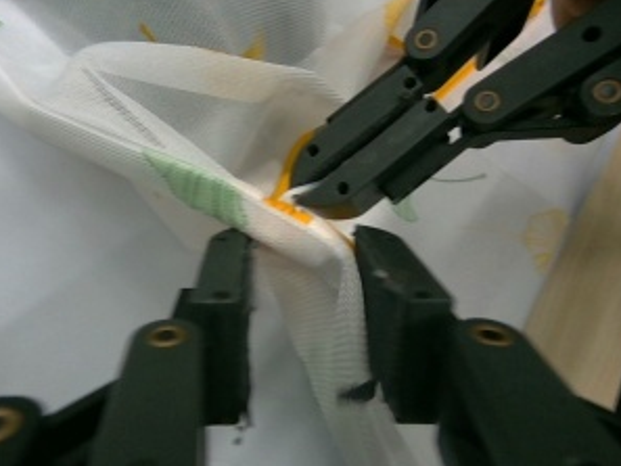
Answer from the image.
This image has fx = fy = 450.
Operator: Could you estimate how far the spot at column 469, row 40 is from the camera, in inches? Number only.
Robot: 4.7
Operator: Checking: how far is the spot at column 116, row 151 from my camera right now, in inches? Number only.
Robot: 3.8
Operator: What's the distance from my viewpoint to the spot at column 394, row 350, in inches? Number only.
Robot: 2.9
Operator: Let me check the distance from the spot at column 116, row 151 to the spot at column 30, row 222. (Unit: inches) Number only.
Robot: 3.3
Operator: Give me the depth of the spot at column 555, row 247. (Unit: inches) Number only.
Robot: 9.7
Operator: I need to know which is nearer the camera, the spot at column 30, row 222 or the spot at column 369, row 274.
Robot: spot at column 369, row 274
